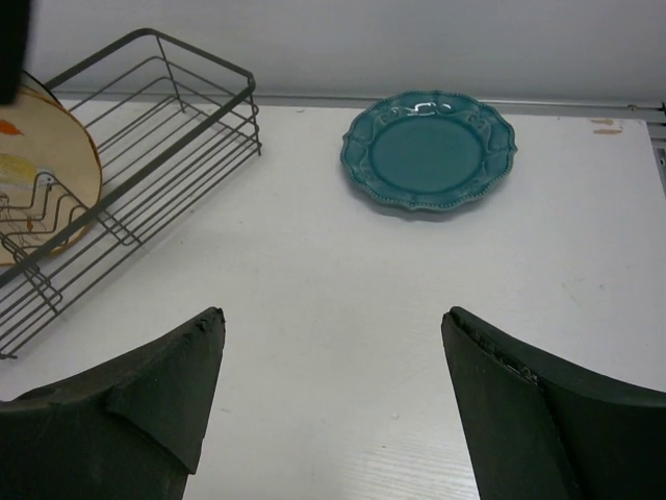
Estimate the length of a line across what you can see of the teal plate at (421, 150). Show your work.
Real span ≈ 19.4 cm
Edges: (343, 144), (512, 156)
Span in pixels = √((512 - 343)² + (156 - 144)²) = 169 px
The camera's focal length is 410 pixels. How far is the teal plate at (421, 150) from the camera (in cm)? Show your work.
Distance = focal length · real span / span in pixels = 410 · 19.4 / 169 = 47.1 cm
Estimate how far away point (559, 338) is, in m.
0.356
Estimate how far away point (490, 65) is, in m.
0.546
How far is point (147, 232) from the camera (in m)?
0.492
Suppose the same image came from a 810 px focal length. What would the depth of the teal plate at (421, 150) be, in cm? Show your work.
Distance = focal length · real span / span in pixels = 810 · 19.4 / 169 = 93.0 cm
